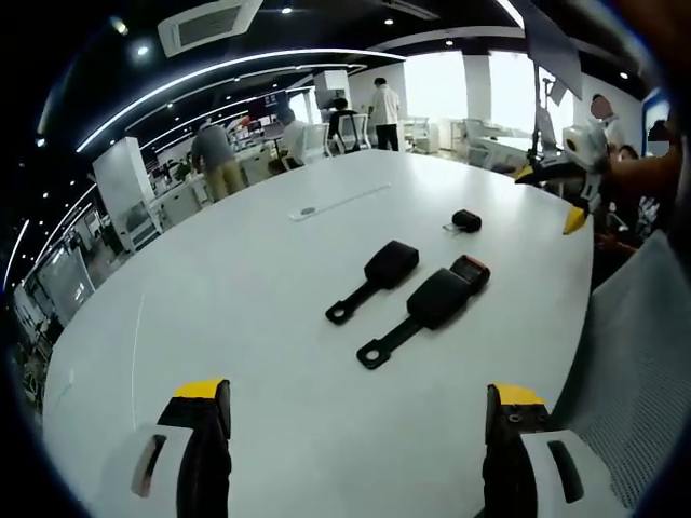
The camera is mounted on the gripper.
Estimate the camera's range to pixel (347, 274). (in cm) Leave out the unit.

35.1

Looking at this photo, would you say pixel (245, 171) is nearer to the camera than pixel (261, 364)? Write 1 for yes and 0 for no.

0

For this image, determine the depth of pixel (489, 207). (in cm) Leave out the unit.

47.2

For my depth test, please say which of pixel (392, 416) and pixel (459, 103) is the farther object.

pixel (459, 103)

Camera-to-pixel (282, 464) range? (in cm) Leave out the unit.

15.5

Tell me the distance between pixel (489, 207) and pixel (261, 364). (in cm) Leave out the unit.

56.3

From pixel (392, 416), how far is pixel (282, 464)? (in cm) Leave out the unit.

12.0

